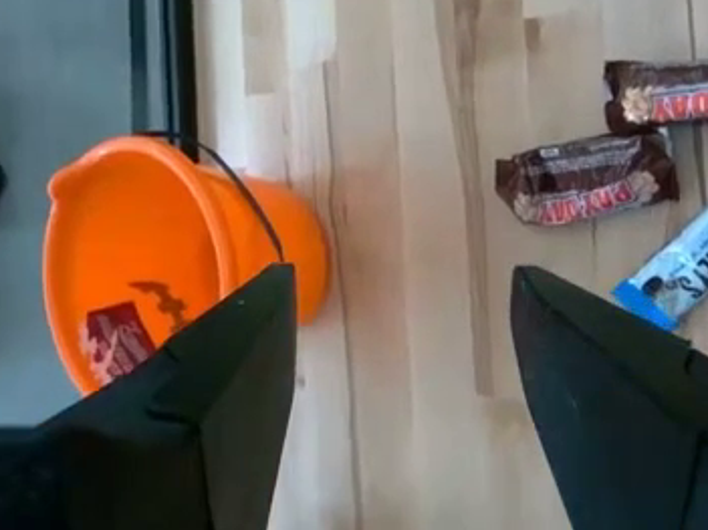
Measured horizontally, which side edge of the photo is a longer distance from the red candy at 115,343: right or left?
right

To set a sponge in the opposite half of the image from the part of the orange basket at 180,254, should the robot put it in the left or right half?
right

